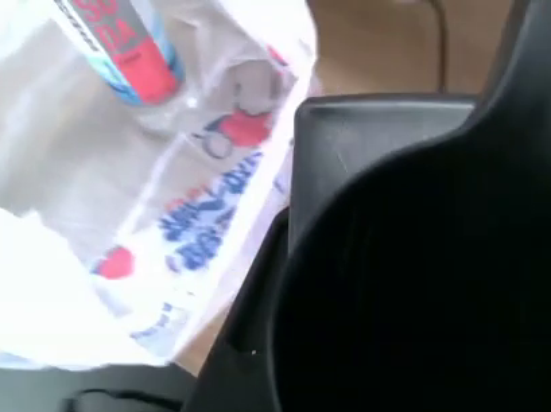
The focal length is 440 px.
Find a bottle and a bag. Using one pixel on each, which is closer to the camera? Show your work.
Bottle: at (113, 28), depth ≈ 26.6 cm
Bag: at (86, 222), depth ≈ 35.9 cm
Compare the depths: 26.6 < 35.9
Closer: bottle
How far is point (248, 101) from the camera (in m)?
0.383
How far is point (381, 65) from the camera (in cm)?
38.3
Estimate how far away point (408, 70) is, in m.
0.379
